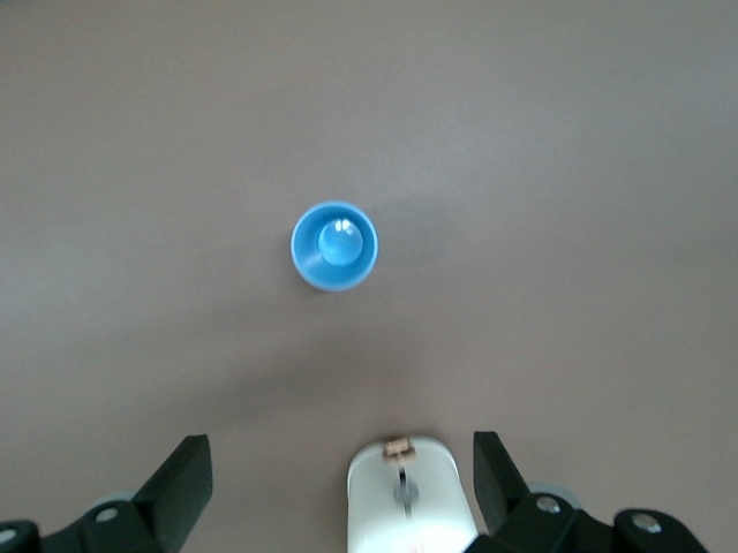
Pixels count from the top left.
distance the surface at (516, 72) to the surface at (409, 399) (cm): 40
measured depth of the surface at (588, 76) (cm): 50
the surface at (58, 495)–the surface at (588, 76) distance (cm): 82
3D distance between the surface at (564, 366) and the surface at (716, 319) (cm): 19
